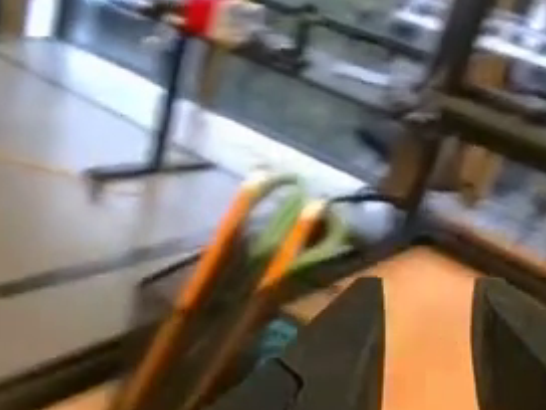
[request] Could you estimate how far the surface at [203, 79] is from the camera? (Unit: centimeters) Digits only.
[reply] 433.1
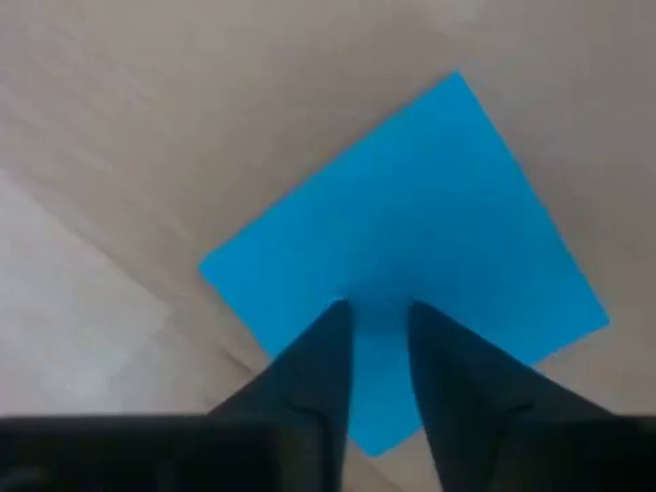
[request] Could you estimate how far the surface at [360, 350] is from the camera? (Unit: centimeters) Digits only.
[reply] 11.1
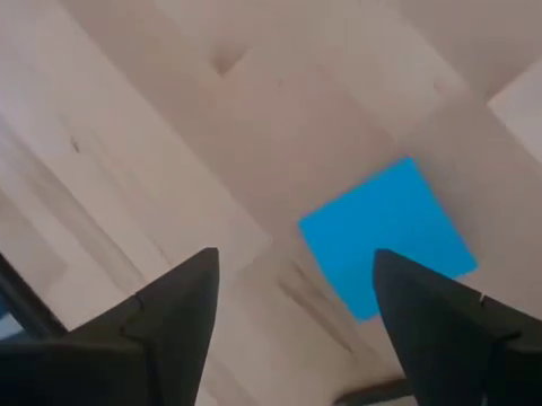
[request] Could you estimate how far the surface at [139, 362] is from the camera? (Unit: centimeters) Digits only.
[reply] 5.0
